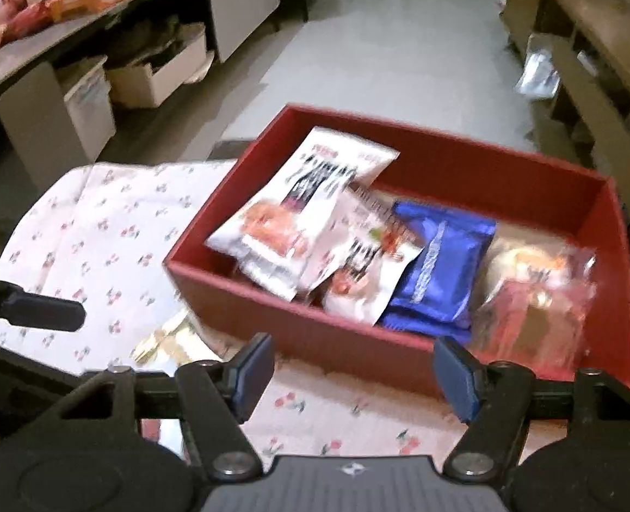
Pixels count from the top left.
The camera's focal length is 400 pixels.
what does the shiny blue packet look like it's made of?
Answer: plastic or foil wrapper
For this image, determine the depth of the red box at x=295, y=328.
Answer: 22.4 cm or so.
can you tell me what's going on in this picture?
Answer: a black gripper is in front of a red box holding several wrapped packets, set on a white cloth with a small reddish print.
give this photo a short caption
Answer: snack packets in a red box
Estimate how far the spot at pixel x=607, y=213 lies from the snack packets at x=349, y=241 in the physical scene.
Answer: It's about 20.2 cm.
The spot at pixel x=624, y=59 — depth?
Answer: It's roughly 33.7 cm from the lens.
Guess how far the snack packets at x=349, y=241 is from the lens.
Answer: 25.2 cm from the camera.
